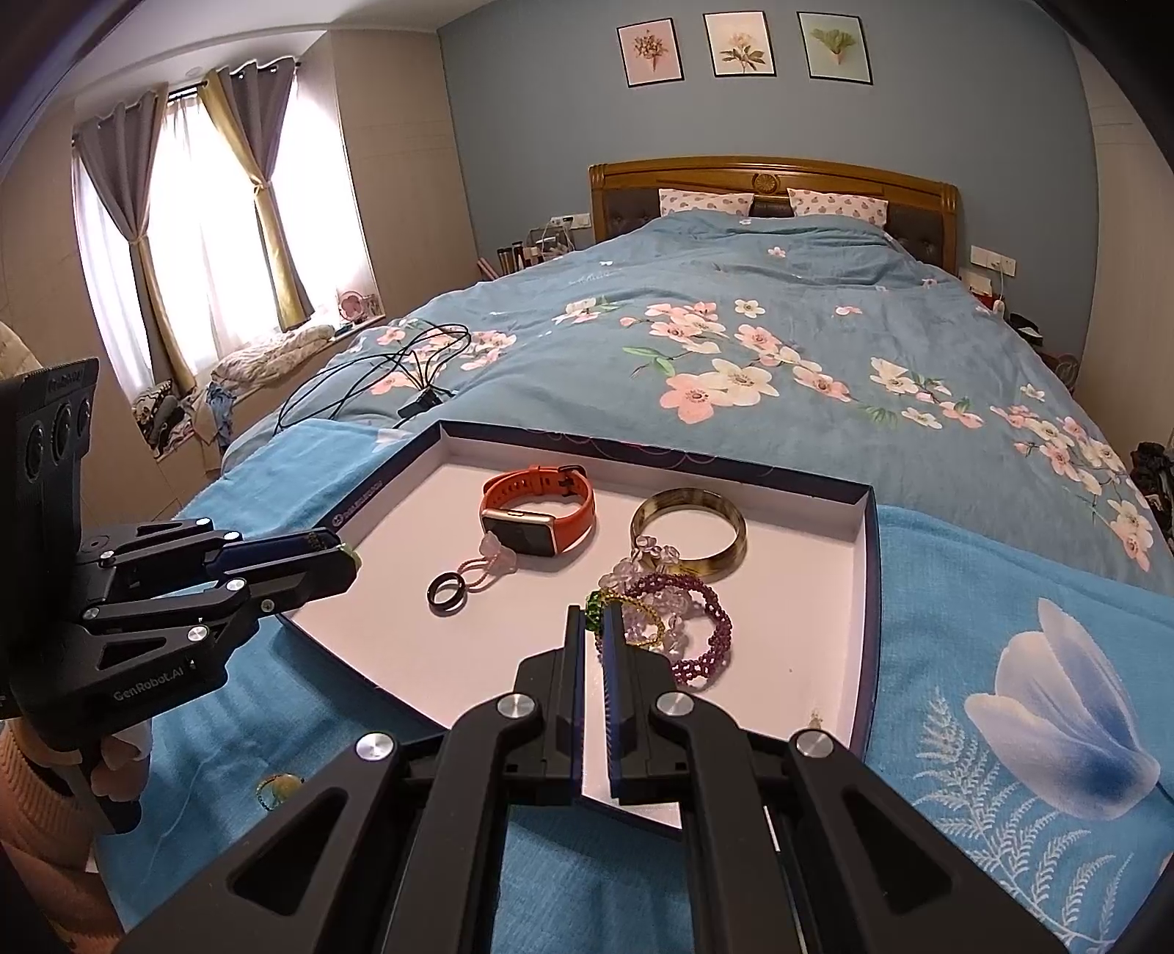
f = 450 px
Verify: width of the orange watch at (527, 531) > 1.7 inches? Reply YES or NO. YES
